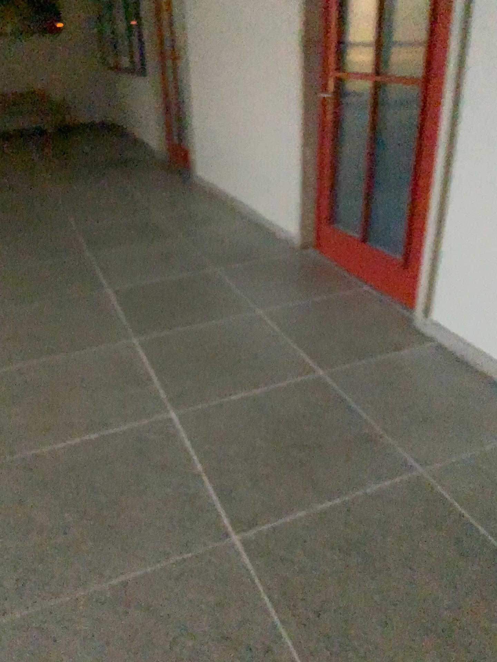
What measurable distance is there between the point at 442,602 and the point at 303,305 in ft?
6.01

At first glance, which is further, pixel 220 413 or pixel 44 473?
pixel 220 413

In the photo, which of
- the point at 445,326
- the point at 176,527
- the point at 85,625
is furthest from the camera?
the point at 445,326

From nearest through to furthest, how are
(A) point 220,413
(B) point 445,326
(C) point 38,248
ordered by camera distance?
(A) point 220,413
(B) point 445,326
(C) point 38,248

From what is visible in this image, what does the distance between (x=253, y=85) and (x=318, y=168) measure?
99 centimetres

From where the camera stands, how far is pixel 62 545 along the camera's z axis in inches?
65.9

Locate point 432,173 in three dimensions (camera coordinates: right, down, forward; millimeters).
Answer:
(853, -695, 2576)

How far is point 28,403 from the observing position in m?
2.33

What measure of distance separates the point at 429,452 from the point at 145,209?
350 cm

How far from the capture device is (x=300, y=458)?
1988 millimetres

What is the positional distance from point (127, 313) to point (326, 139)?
5.34 feet

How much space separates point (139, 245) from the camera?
4.01m

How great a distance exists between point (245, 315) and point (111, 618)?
1771 millimetres

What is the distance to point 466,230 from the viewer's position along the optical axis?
241 centimetres

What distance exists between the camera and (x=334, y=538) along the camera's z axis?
167cm

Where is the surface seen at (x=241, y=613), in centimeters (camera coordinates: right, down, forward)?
(-2, 75, 146)

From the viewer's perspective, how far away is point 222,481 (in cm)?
190

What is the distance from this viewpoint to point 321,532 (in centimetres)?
169

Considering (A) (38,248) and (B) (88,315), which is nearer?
(B) (88,315)

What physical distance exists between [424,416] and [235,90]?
3.21 metres

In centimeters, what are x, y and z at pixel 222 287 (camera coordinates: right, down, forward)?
(-15, -22, 334)

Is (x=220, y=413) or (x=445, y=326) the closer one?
(x=220, y=413)

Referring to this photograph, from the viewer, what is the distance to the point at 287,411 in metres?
2.24
